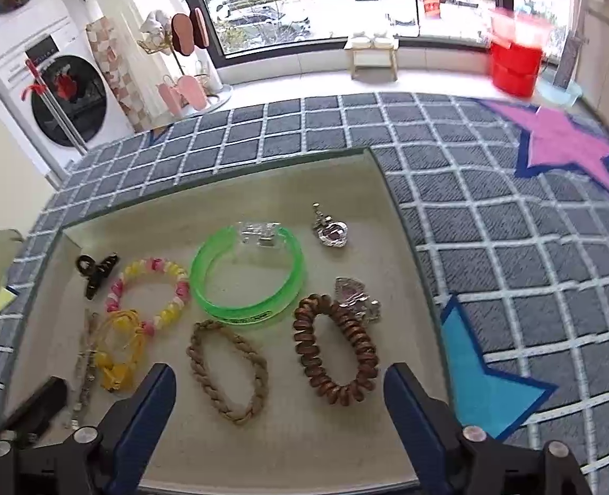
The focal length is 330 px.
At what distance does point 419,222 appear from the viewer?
0.220 meters

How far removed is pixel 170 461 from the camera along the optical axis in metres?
0.141

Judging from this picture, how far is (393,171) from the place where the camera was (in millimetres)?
258

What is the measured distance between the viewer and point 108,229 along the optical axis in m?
0.251

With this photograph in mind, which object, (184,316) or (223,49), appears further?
(223,49)

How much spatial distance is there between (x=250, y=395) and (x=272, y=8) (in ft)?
6.573

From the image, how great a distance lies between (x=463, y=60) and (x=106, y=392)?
2072 mm

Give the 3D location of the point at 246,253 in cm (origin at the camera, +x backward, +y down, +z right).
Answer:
(-22.1, 0.4, -4.0)

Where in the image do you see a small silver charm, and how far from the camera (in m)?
(330, 232), 0.217 m

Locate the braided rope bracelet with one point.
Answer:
(229, 373)

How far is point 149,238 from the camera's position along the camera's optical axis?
0.818 ft

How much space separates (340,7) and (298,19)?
24.9cm

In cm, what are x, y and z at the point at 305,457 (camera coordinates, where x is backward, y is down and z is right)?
(-13.7, 10.3, 0.2)

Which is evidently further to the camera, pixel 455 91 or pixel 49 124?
pixel 455 91

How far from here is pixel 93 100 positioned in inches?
51.76

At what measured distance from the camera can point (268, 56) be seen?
1.712 m

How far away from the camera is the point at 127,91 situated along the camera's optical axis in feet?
4.952

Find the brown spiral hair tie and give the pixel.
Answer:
(335, 351)

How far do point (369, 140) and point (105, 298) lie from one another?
26.7 cm

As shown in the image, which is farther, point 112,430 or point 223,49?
point 223,49
